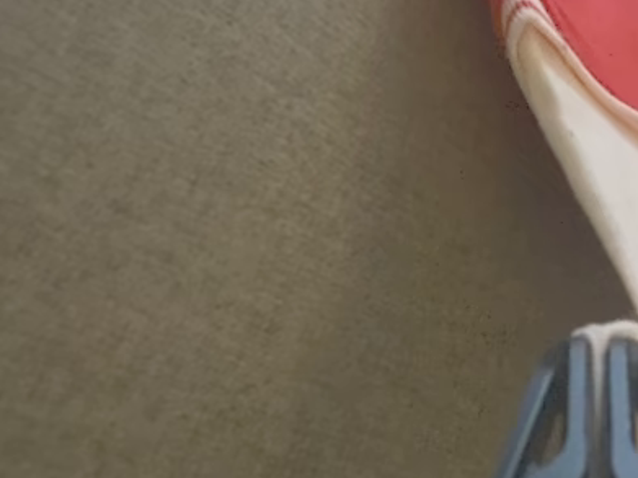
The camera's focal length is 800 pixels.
| the spot at pixel column 155, row 44 camera depth | 6.7in |
| nearer item, the spot at pixel column 196, row 366 vs the spot at pixel column 490, row 392 | the spot at pixel column 196, row 366 |
| the spot at pixel column 307, row 317 / the spot at pixel column 580, row 462 distance | 3.7in |
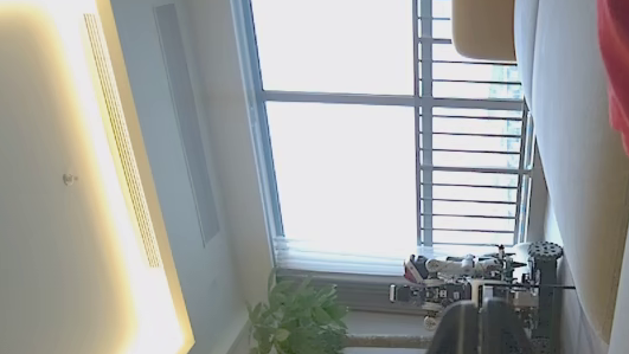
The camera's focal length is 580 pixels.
| the potted plant near column 300, row 334 camera depth | 157.3in |
| nearer item, the spot at pixel column 59, row 137 vs the spot at pixel column 604, row 206 | the spot at pixel column 604, row 206 |
| the spot at pixel column 59, row 137 / the potted plant near column 300, row 334 distance | 72.1in |
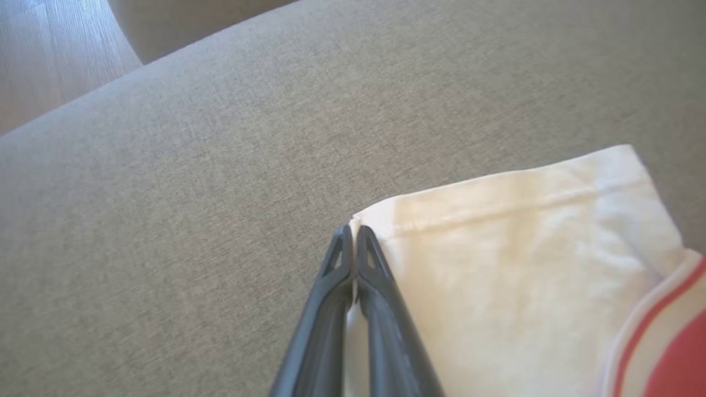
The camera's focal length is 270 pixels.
| the white sleeve near column 524, row 264 camera depth | 4.0in |
| nearer item, the spot at pixel column 310, row 51 vs the spot at pixel column 149, row 345 | the spot at pixel column 149, row 345 |
| the white sleeve near column 524, row 264 / the spot at pixel column 226, row 184 distance | 4.8in |
